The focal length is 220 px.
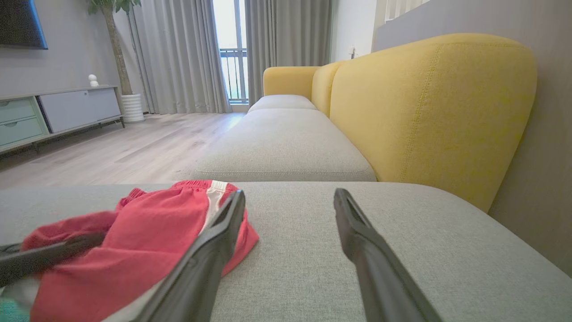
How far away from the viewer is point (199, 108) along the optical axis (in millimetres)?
3632

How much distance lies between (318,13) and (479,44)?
335.8cm

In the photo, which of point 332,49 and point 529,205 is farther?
point 332,49

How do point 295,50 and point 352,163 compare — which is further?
point 295,50

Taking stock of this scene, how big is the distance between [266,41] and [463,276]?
12.196 feet

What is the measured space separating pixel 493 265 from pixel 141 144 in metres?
2.449

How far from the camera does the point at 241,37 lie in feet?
11.078

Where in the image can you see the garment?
(143, 233)

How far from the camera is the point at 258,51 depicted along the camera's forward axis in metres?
3.293

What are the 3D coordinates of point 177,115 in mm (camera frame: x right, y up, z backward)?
(-1694, 985, -3417)

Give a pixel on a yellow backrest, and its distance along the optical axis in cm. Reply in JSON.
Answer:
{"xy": [429, 107], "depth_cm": 50.1}

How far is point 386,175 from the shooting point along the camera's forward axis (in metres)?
0.631

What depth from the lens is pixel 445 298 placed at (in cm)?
21.3

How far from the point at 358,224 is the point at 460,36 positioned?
0.625 meters

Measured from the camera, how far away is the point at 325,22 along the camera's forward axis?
314.2cm

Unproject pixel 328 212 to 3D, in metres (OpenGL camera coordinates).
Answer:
(0.065, -0.053, -0.341)

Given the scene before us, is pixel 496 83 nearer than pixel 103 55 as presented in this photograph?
Yes

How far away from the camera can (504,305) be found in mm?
206

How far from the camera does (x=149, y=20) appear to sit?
311.8 centimetres
